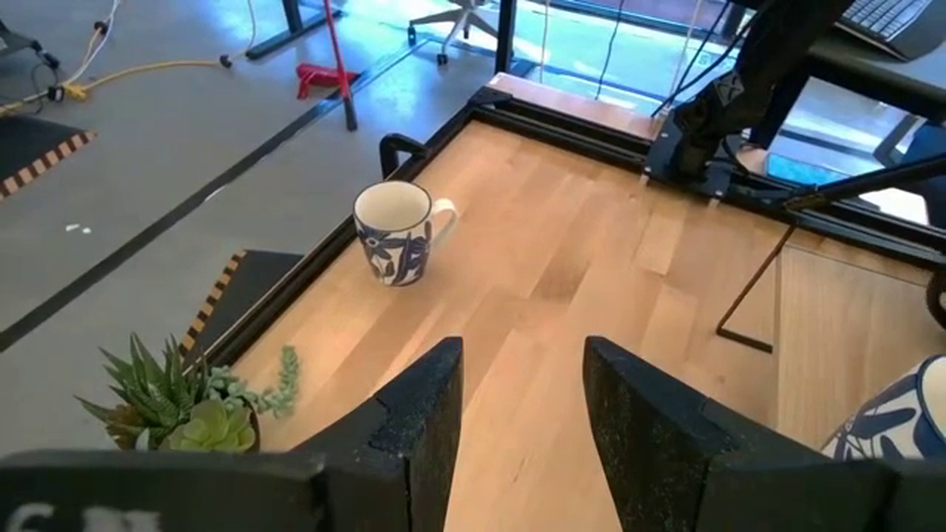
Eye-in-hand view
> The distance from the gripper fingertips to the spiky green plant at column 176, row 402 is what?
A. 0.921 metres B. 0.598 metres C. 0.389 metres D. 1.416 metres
C
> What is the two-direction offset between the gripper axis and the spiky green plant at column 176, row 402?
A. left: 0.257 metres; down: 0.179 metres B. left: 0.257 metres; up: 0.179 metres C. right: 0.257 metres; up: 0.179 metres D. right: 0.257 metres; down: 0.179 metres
A
